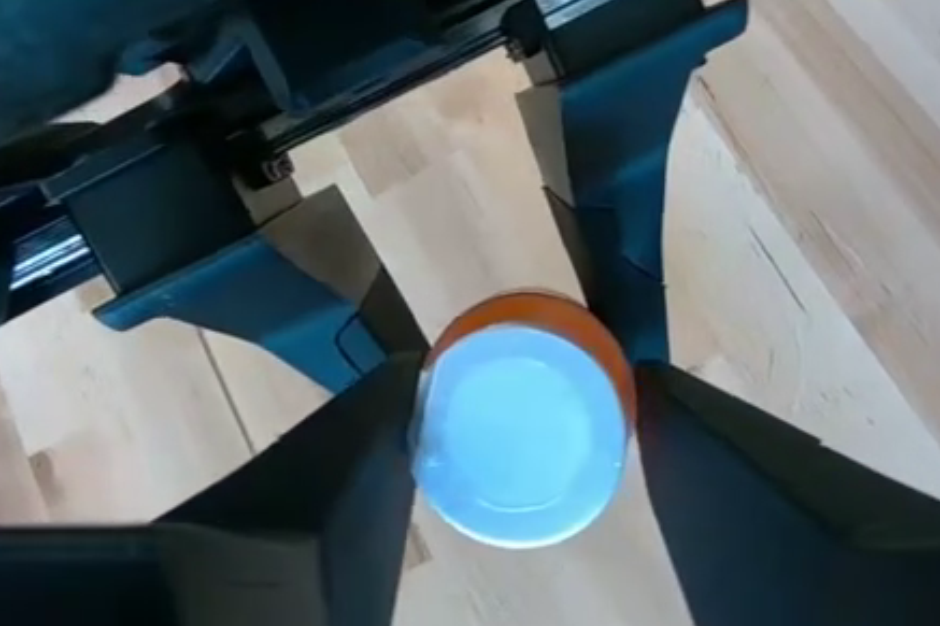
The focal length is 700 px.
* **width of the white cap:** 2.7 cm
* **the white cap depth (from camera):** 9.0 cm
